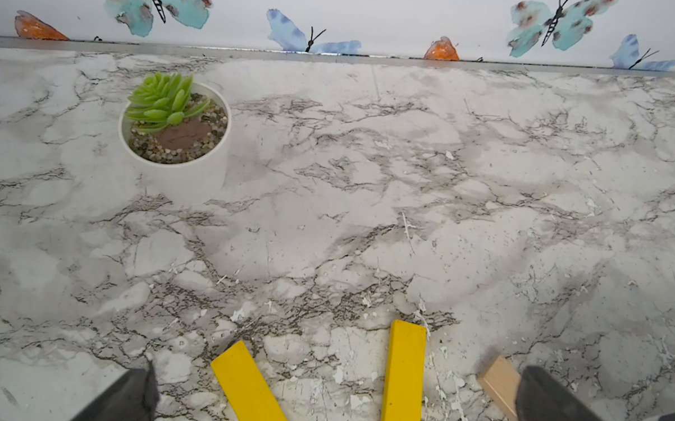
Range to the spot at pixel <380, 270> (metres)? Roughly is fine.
0.39
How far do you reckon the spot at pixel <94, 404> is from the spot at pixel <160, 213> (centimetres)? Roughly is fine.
32
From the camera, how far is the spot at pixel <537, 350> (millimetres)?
381
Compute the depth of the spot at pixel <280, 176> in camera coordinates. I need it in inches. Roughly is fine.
16
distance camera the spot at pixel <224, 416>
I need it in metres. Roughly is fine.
0.31
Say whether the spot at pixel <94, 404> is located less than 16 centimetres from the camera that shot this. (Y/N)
Y.
